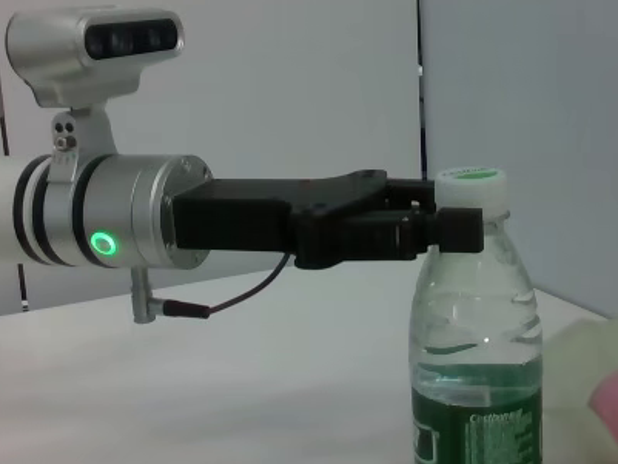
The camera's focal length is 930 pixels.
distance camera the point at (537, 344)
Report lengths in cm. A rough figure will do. 42cm
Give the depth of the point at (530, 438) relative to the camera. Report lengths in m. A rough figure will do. 0.42m
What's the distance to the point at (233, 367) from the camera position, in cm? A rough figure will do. 70cm
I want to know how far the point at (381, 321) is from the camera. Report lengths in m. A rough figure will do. 0.78m
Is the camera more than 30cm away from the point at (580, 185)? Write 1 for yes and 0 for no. 1
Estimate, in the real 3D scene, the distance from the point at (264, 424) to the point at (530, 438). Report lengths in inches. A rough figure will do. 9in
